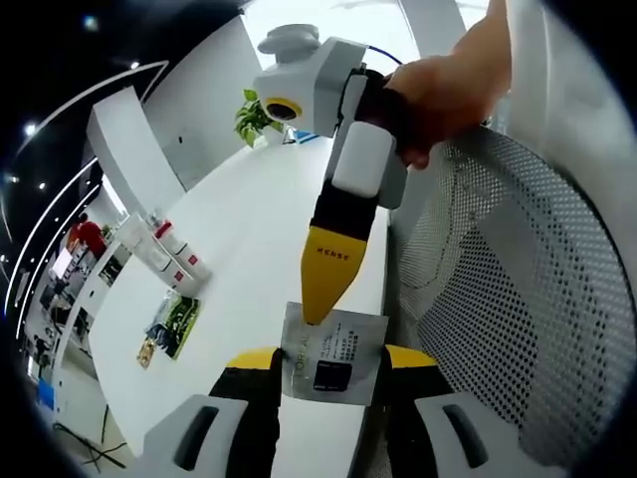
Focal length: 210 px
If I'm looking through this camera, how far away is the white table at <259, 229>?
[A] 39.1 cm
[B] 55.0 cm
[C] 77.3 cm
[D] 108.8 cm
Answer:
[A] 39.1 cm
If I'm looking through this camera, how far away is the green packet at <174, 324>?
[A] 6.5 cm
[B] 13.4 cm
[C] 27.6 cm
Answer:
[C] 27.6 cm
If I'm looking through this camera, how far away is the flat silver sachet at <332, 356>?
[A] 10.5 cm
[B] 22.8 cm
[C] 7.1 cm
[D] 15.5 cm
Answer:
[A] 10.5 cm
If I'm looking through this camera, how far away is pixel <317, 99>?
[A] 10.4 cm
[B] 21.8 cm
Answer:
[A] 10.4 cm
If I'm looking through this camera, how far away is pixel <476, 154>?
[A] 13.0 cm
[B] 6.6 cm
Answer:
[A] 13.0 cm
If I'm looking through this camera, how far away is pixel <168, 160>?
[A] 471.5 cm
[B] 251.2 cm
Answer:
[B] 251.2 cm
